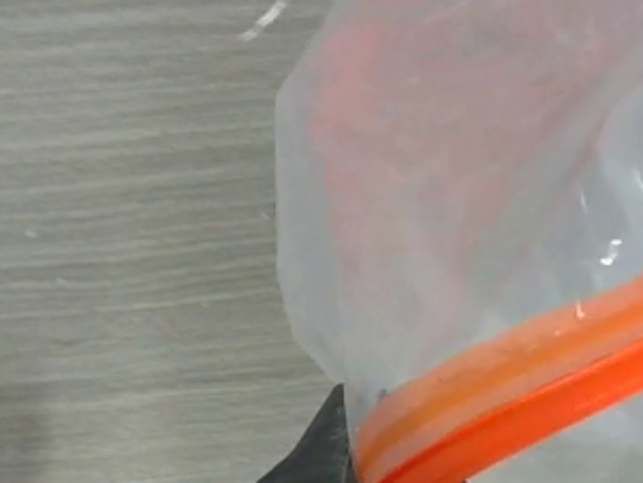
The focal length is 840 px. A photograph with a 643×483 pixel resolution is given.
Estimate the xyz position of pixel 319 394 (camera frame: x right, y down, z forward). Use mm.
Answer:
(-1, 62, 334)

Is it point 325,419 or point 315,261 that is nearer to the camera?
point 325,419

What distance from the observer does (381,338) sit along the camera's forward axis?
0.329m

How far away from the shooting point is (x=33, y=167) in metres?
0.345

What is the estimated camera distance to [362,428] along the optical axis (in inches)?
4.65

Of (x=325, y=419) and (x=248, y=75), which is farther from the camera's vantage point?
(x=248, y=75)

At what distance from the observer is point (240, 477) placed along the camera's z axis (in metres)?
0.330

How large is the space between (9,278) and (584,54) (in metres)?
0.250

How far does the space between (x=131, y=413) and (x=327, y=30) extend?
0.572 ft

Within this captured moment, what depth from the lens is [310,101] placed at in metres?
0.349

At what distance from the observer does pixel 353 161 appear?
1.112ft

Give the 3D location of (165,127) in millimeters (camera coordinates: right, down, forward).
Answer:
(-63, -45, 347)

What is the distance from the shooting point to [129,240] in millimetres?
342

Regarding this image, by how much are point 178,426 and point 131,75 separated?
0.467ft

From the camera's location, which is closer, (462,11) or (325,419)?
(325,419)

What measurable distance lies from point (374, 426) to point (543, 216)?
0.754 ft

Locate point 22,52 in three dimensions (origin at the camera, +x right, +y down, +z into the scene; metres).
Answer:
(-0.120, -0.075, 0.351)

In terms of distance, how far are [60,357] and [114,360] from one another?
21 mm

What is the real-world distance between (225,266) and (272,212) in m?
0.029

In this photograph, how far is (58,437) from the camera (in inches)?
13.07

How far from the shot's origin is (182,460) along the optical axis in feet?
1.086
